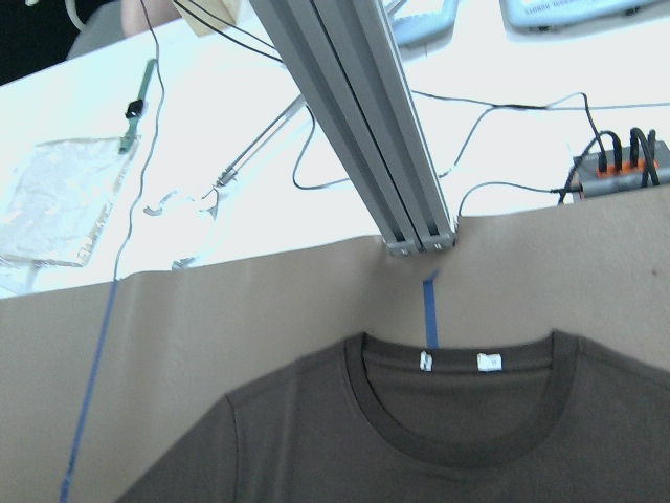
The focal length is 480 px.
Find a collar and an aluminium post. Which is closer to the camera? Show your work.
Collar: at (455, 419), depth ≈ 39.9 cm
Aluminium post: at (367, 126), depth ≈ 32.8 cm
Comparison: 32.8 < 39.9
Answer: aluminium post
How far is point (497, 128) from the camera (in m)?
0.641
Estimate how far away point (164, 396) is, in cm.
51.3
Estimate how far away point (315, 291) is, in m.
0.504
